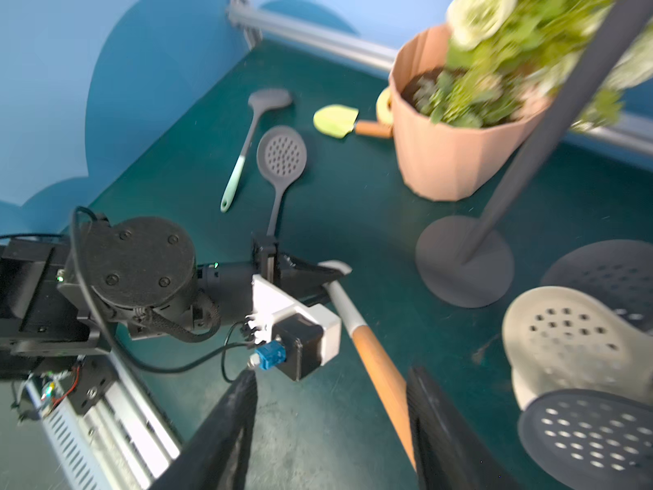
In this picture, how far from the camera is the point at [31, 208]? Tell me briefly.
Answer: The depth is 57.5 cm.
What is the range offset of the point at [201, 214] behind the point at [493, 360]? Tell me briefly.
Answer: Close to 17.5 cm.
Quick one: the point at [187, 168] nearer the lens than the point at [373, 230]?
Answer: No
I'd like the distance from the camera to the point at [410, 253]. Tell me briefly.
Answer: About 45.0 cm.
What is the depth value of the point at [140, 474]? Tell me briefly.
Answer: Somewhere near 39.8 cm.
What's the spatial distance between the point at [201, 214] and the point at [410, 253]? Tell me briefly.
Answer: Approximately 40.9 cm.
